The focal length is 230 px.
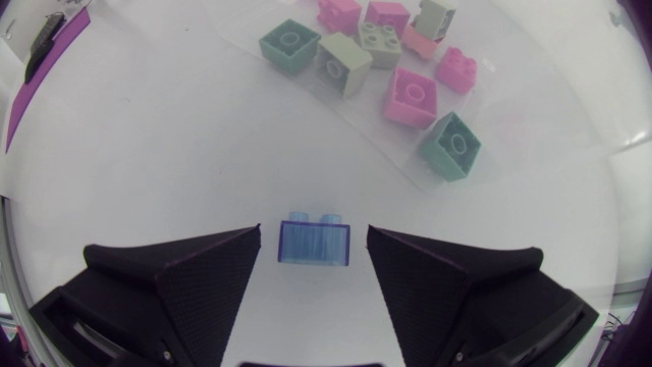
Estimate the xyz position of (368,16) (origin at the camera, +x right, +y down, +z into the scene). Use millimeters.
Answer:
(42, -128, 157)

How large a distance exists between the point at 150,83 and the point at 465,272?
0.777ft

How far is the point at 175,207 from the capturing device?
127 millimetres

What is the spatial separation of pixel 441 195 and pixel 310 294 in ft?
0.348

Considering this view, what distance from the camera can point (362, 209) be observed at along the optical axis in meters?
0.135

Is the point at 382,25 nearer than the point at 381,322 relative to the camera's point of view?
No

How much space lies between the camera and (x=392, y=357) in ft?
0.353

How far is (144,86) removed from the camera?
0.153 meters

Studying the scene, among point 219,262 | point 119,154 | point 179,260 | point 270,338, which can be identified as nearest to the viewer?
point 179,260

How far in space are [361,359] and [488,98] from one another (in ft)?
0.803

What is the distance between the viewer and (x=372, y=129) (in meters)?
0.151

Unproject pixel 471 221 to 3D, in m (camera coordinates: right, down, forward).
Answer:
(0.111, 0.036, 0.137)

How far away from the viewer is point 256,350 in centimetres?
10.6

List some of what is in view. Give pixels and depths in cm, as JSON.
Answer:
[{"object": "blue brick", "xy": [315, 245], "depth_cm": 10.0}]

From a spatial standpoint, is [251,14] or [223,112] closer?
[223,112]

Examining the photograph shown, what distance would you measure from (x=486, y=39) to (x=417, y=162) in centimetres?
24.3

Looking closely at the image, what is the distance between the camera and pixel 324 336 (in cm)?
11.1

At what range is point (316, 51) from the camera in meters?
0.156
